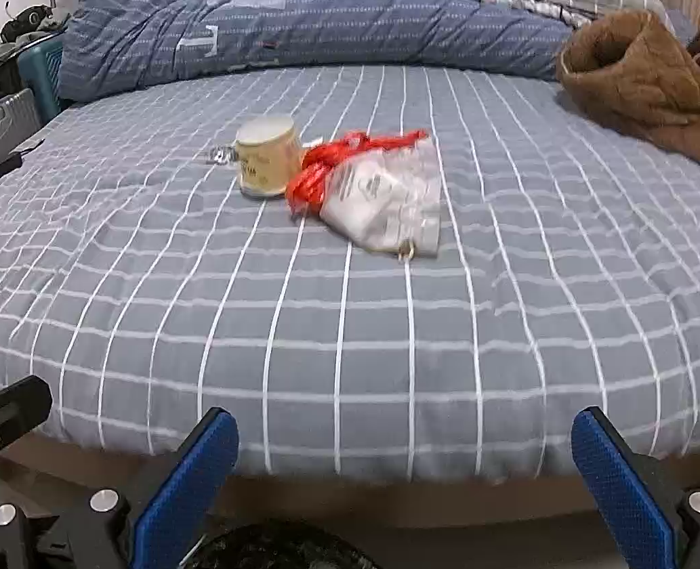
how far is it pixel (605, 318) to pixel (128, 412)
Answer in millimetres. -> 381
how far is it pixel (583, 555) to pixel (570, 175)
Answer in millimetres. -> 632
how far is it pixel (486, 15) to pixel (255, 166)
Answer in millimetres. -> 775
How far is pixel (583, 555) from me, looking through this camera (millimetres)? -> 530
